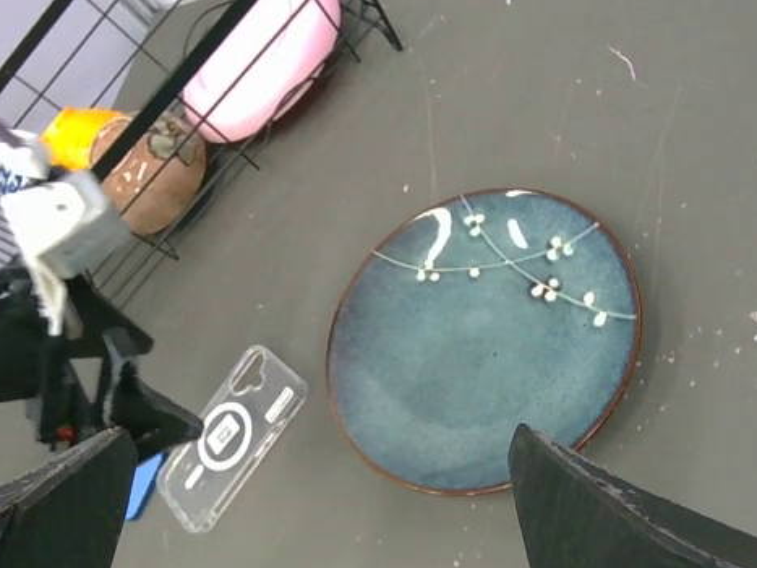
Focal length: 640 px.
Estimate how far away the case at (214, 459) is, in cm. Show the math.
Real size ~ 15.4 cm
Opposite edges: (175, 513), (284, 363)
Apparent size = sqrt((284 - 175)**2 + (513 - 363)**2) = 185 px
Depth = focal length * real size / apparent size = 640 * 15.4 / 185 = 53.3 cm
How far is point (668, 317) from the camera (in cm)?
37.5
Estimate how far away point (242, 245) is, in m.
0.606
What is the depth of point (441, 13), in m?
0.577
